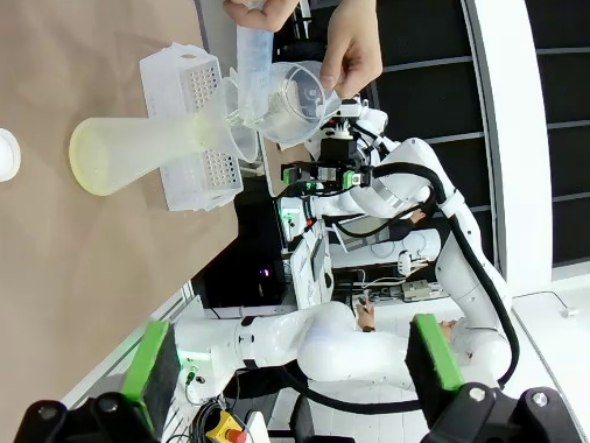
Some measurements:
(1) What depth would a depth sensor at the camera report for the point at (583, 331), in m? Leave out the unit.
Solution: 3.36
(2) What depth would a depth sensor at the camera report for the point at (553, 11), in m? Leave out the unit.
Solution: 3.72
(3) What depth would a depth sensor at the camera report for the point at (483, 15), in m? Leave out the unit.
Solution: 3.89
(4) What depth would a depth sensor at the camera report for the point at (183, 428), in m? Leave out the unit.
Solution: 0.86
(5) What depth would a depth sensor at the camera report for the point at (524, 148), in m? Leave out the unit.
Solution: 4.22
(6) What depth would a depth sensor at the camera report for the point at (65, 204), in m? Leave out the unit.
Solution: 0.45
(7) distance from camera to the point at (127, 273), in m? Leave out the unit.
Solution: 0.56
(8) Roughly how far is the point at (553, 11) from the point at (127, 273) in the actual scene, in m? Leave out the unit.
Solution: 5.09
